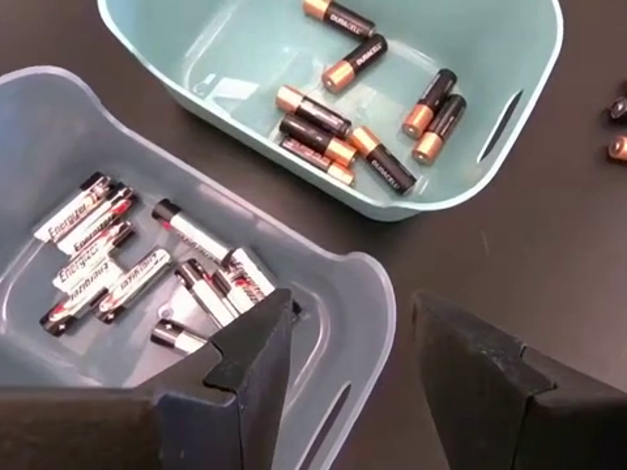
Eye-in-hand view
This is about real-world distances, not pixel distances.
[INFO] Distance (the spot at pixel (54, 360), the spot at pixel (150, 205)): 10.1 cm
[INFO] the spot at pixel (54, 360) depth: 23.1 cm
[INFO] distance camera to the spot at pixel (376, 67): 28.2 cm
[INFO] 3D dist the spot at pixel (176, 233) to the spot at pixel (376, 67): 16.8 cm
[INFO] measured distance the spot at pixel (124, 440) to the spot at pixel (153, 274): 21.3 cm
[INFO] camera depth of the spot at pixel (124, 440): 3.6 cm
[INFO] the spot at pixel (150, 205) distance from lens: 25.0 cm
